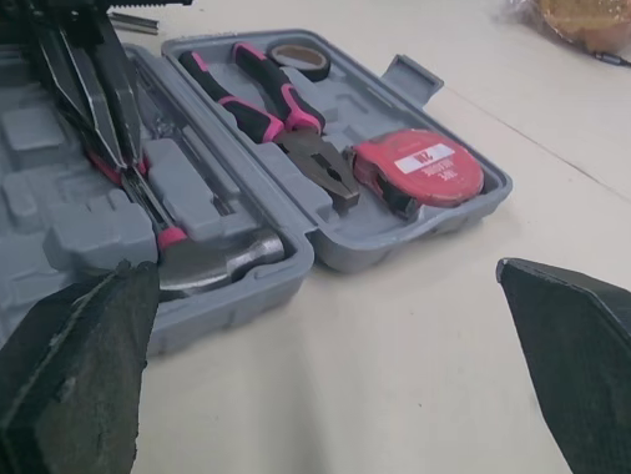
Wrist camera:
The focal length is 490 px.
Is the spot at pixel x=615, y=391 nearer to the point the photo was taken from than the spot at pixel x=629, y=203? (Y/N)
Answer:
Y
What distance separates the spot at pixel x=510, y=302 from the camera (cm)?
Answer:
10.1 cm
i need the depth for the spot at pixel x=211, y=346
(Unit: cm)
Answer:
17.7 cm
